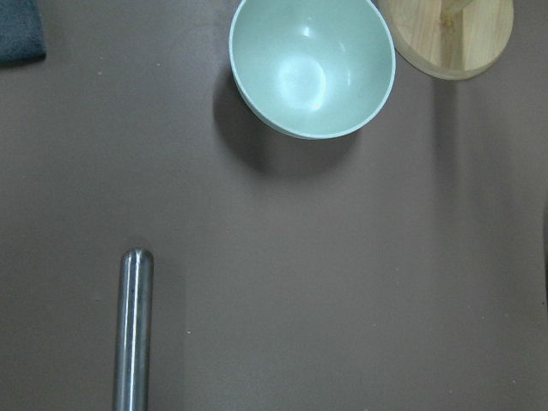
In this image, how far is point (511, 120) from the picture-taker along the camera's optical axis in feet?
1.327

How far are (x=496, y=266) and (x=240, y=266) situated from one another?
0.250 m

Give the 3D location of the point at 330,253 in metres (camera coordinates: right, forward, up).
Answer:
(0.050, 0.351, -0.043)

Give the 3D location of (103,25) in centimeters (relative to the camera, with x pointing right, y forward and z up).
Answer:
(-14.0, 32.5, 14.8)

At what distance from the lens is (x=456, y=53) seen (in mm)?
386

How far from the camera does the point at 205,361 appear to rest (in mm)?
320

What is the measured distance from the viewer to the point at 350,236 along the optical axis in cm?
35.6

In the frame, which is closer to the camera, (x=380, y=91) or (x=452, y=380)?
(x=380, y=91)

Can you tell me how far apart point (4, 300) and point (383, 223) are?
313mm

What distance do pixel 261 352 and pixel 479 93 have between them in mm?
328

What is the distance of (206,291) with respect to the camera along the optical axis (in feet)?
1.067

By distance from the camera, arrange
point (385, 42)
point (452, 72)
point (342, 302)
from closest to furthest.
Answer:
1. point (385, 42)
2. point (342, 302)
3. point (452, 72)

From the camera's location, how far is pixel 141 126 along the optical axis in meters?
0.325

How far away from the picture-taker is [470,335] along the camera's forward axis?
37.4cm

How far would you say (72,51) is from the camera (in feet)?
1.045

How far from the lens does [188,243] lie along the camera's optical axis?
325 millimetres

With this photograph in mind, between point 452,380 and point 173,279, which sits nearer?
point 173,279

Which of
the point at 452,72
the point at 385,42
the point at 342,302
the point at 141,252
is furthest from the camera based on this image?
the point at 452,72

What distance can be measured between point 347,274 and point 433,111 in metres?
0.180

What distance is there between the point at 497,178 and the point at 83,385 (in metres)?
0.412

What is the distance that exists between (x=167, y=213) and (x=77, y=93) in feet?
0.391

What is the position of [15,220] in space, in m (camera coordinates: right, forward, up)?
(-0.195, 0.300, -0.011)

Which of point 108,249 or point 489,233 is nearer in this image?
point 108,249
